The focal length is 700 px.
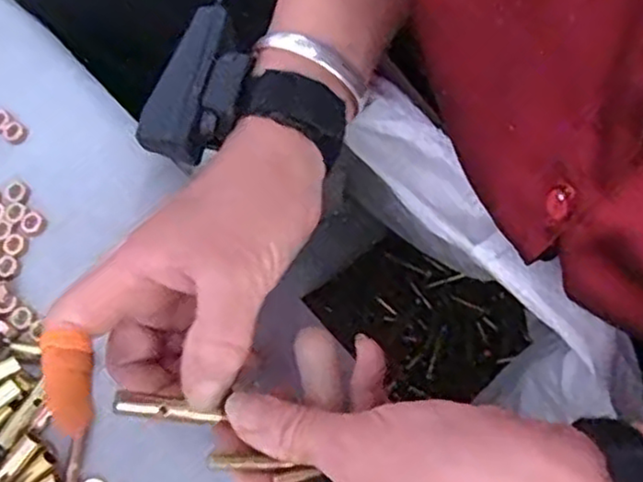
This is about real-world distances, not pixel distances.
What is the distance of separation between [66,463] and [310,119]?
0.203 metres

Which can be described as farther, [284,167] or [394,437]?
[284,167]

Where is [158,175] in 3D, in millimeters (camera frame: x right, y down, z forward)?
(-92, -37, 397)

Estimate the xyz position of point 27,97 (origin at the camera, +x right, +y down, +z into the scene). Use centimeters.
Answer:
(-17.5, -8.5, 41.9)

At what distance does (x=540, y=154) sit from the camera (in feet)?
0.951

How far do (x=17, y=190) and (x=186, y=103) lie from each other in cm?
14.0

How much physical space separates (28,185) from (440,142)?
0.231 metres

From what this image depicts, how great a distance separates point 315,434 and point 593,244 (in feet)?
0.459

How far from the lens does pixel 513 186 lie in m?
0.314

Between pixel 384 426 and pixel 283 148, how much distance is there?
12.7 cm

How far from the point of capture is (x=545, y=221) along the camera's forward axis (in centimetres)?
30.2

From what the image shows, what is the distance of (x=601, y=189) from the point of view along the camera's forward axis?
269mm

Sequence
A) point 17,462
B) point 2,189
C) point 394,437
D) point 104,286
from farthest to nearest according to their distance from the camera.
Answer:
point 2,189 → point 17,462 → point 104,286 → point 394,437

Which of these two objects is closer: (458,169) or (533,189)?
(533,189)

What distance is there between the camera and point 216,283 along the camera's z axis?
11.17 inches

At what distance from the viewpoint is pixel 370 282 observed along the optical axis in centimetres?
67.2

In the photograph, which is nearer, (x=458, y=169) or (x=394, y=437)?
(x=394, y=437)

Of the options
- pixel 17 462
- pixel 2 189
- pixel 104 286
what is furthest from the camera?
pixel 2 189

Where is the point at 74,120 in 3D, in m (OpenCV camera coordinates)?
(-0.145, -0.071, 0.414)

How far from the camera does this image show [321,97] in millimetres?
322

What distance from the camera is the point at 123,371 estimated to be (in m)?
0.312

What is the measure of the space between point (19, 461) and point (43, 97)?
21.0cm

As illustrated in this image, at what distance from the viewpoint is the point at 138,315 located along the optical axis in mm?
311
